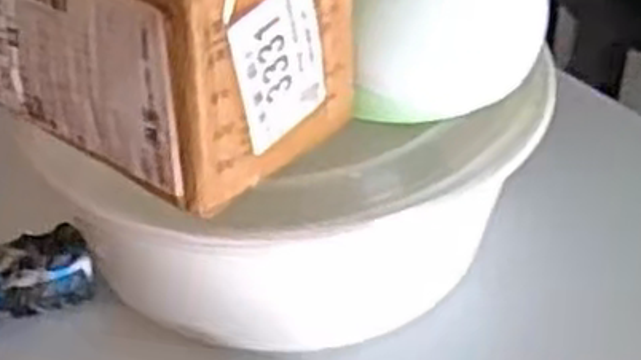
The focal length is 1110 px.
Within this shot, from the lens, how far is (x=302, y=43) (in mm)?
402

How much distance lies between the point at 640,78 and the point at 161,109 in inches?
30.07

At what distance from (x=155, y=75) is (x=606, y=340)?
14.65 inches

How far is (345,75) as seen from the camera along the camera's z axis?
0.433 metres

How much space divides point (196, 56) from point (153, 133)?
4.2 cm

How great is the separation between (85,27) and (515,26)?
0.177 meters

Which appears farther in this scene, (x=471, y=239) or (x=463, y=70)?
(x=471, y=239)

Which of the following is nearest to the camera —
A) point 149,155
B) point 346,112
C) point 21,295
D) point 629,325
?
point 149,155

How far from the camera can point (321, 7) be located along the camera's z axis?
0.409 m

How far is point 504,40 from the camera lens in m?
0.459

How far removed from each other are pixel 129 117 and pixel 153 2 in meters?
0.054

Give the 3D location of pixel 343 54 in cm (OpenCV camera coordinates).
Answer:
(0.9, -4.8, 42.7)

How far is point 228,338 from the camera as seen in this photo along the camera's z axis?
19.44 inches

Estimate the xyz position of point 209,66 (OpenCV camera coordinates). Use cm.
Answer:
(-3.7, -3.8, 36.9)

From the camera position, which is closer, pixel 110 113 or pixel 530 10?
pixel 110 113

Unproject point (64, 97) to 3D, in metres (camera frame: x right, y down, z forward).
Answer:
(-0.098, -0.031, 0.420)

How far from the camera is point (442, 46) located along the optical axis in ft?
1.489

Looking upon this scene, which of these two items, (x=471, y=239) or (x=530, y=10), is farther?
(x=471, y=239)

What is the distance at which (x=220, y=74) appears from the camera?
375 mm

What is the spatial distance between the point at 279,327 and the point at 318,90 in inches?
4.85

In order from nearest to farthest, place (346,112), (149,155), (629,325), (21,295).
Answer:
(149,155) < (346,112) < (21,295) < (629,325)

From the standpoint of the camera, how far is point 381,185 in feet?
1.497

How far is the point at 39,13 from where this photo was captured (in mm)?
410
